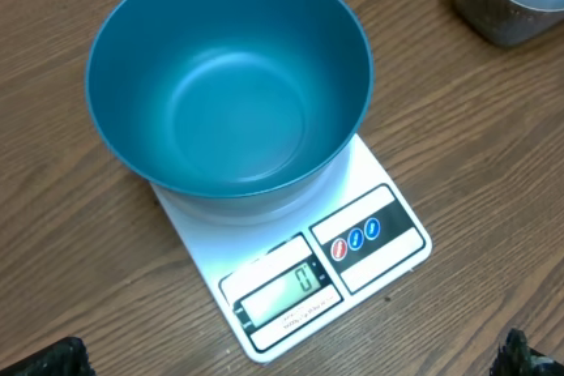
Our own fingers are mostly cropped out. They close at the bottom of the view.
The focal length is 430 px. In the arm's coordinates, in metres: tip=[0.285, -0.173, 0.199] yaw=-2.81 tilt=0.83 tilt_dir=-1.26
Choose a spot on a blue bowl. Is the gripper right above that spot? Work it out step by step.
Blue bowl: pixel (229, 69)
Going straight down, the gripper lands at: (286, 372)
Error right in the picture ≈ -0.049 m
Error up in the picture ≈ 0.212 m
Picture right, in the arm's axes = (cos(yaw), sin(yaw)) = (cos(-2.81), sin(-2.81)) = (-0.946, -0.326)
Picture up, in the arm's axes = (-sin(yaw), cos(yaw)) = (0.326, -0.946)
Move = error right × picture right + error up × picture up = -0.049 × (-0.946, -0.326) + 0.212 × (0.326, -0.946) = (0.115, -0.185) m
Goal = tip + move = (0.285, -0.173) + (0.115, -0.185) = (0.400, -0.358) m
Distance to move = √(0.115² + (-0.185)²) = 0.218 m
Lined up (within 0.02 m)? 0.218 ≥ 0.02, so no
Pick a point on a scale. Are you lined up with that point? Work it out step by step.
Scale: pixel (295, 259)
Going straight down, the gripper lands at: (286, 372)
Error right in the picture ≈ 0.004 m
Error up in the picture ≈ 0.074 m
Picture right, in the arm's axes = (cos(yaw), sin(yaw)) = (cos(-2.81), sin(-2.81)) = (-0.946, -0.326)
Picture up, in the arm's axes = (-sin(yaw), cos(yaw)) = (0.326, -0.946)
Move = error right × picture right + error up × picture up = 0.004 × (-0.946, -0.326) + 0.074 × (0.326, -0.946) = (0.020, -0.071) m
Goal = tip + move = (0.285, -0.173) + (0.020, -0.071) = (0.305, -0.244) m
Distance to move = √(0.020² + (-0.071)²) = 0.074 m
Lined up (within 0.02 m)? 0.074 ≥ 0.02, so no
